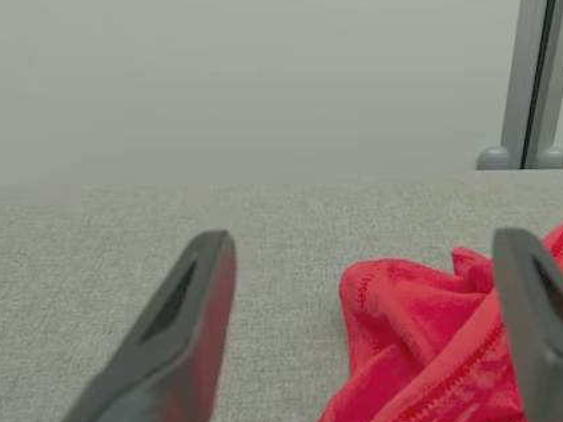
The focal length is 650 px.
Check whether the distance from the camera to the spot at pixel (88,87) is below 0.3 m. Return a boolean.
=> False
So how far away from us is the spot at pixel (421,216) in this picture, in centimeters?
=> 37.5 cm
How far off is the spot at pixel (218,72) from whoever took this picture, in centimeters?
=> 73.3 cm
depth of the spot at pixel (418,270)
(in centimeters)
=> 27.8 cm
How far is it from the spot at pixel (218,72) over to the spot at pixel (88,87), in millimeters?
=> 144 mm
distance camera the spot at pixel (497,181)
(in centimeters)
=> 42.1 cm
